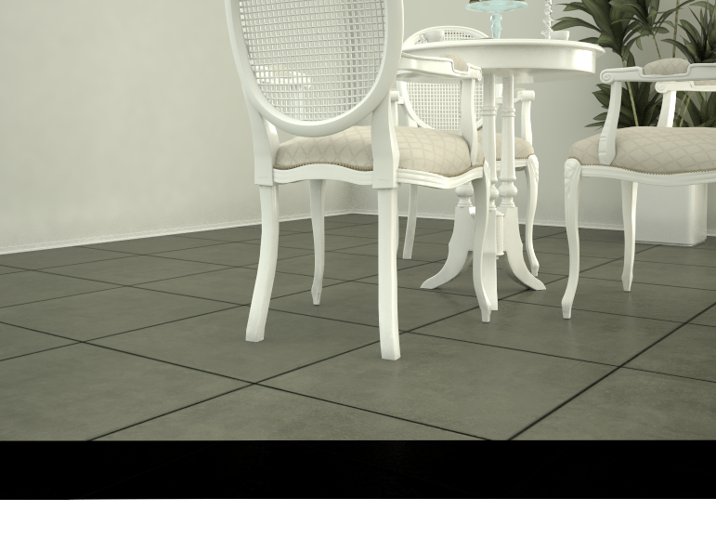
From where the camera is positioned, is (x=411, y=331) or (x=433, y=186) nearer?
(x=433, y=186)

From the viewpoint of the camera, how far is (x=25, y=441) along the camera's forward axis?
1738mm

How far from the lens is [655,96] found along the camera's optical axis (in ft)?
14.6

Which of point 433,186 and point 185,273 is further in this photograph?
point 185,273

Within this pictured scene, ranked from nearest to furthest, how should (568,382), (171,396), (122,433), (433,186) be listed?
(122,433) → (171,396) → (568,382) → (433,186)

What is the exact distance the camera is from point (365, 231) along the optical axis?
15.9 ft

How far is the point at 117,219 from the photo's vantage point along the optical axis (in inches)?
172

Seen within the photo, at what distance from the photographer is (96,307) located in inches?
103

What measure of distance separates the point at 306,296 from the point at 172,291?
49 cm

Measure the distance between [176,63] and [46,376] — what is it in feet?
10.2

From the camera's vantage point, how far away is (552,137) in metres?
5.15

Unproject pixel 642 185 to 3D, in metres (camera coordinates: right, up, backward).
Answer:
(1.47, 0.43, -4.29)

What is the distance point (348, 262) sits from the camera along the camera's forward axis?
3.61 metres

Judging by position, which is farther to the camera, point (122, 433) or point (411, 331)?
point (411, 331)

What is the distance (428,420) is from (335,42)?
4.60 meters

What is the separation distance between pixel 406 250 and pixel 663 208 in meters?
1.46

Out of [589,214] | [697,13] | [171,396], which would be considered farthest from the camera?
[589,214]

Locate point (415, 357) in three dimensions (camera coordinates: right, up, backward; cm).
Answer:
(14, -21, -205)

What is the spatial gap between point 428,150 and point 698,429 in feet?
2.93

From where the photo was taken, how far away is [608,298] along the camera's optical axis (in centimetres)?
281

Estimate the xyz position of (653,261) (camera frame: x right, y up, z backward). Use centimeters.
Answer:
(130, 3, -368)

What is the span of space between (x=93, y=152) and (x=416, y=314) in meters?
2.39

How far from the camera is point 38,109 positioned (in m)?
3.91
